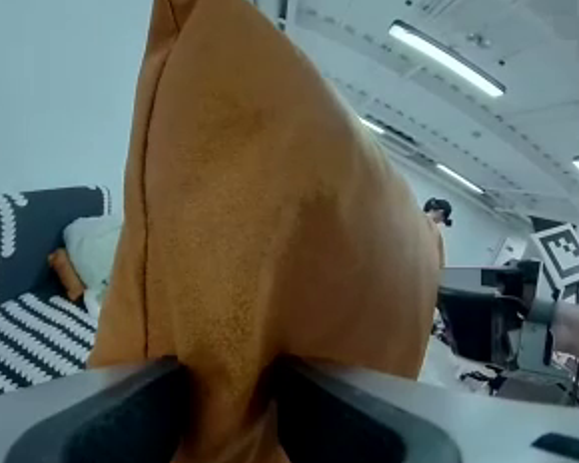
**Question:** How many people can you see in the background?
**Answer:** One person is partly visible in the background.

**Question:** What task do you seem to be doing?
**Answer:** I seem to be picking up or moving an orange-brown pillow with my gripper.

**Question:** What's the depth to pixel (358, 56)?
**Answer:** In this image, the depth of pixel (358, 56) is roughly 132 inches.

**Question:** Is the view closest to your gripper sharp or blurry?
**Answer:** Somewhat blurry up close.

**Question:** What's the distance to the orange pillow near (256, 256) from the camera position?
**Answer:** The camera's distance to the orange pillow near (256, 256) comes out to 4 inches.

